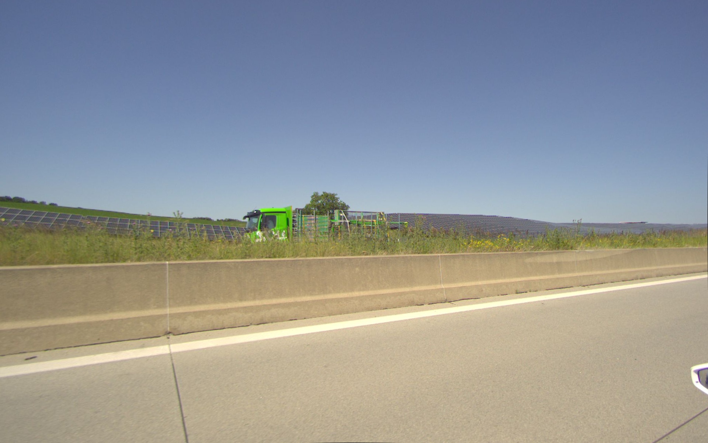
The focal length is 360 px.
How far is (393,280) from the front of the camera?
6869 millimetres

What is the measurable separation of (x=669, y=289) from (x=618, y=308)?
345 cm

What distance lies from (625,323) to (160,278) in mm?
6971

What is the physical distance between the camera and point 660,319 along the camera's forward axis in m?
5.96

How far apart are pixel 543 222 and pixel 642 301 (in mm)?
4993

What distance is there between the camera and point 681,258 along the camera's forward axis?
13760 millimetres

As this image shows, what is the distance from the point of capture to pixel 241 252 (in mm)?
5908

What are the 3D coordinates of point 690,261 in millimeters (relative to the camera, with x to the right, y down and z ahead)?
(12949, 1384, 14079)

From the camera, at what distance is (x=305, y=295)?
5870 mm

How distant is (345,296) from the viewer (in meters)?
6.21

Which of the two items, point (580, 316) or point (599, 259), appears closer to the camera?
point (580, 316)

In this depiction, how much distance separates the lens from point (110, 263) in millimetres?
4646

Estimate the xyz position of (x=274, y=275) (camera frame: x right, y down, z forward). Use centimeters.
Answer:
(-130, 78, 571)

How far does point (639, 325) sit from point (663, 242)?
10739mm

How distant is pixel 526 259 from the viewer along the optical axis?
29.4 ft

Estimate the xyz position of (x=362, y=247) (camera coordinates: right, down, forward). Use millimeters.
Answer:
(116, 449, 7110)

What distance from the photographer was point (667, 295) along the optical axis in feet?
26.8

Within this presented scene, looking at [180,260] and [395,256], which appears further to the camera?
[395,256]

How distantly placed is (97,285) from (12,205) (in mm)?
48715

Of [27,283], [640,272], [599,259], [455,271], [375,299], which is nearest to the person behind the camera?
[27,283]

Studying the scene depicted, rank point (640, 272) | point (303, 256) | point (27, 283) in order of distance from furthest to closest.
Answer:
point (640, 272) > point (303, 256) > point (27, 283)

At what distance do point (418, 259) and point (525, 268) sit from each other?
3374 mm

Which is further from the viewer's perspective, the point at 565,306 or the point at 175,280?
the point at 565,306
